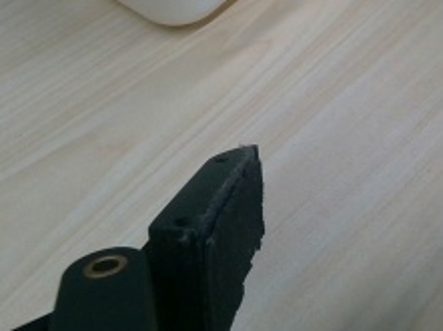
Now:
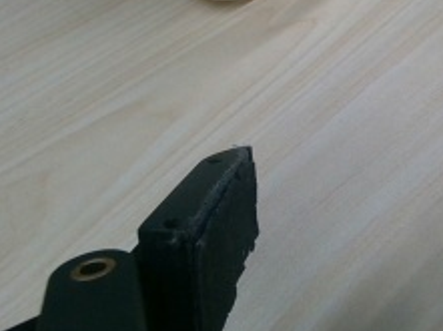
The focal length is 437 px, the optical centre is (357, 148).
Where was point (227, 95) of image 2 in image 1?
[179, 123]
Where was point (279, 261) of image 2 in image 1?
hidden
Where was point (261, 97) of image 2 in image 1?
[214, 124]
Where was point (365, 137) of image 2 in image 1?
[319, 161]
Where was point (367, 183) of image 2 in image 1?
[320, 209]
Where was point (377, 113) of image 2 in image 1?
[331, 135]
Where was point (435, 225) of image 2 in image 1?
[389, 250]
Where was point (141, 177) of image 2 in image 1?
[90, 213]
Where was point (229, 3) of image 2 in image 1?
[183, 28]
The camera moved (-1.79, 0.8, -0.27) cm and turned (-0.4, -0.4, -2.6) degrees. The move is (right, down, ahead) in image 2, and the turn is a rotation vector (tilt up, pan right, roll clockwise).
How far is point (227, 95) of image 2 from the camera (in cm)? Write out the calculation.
Match in image 1: (179, 123)
Lens distortion: small
Corrected for the turn = (179, 123) rotated by (0.4, 0.4, 2.6) degrees = (184, 112)
Disparity in x = 184 - 227 = -43 px
Pixels from centre = 184 - 357 = -173 px
Depth = (focal length × move right - pixels from centre × move ahead) / disparity = (437 × (-1.79) - (-173) × (-0.27)) / (-43) = (-782.23 - 46.71) / (-43) = -828.94 / (-43) = 19.3 cm
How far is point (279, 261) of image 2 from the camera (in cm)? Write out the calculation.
Match in image 1: hidden, so can't triangulate
Estimated depth ≈ 15.3 cm
